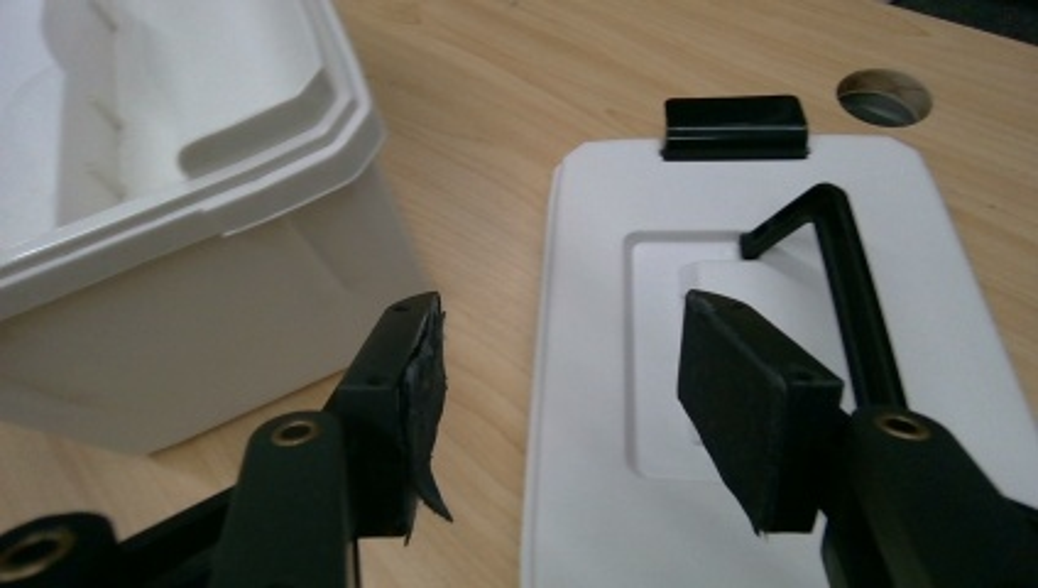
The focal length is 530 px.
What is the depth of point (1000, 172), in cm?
26.8
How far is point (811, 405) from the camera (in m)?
0.069
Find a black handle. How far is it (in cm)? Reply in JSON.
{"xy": [845, 278], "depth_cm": 16.0}
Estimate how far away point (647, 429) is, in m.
0.208
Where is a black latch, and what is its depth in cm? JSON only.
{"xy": [735, 126], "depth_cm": 26.0}
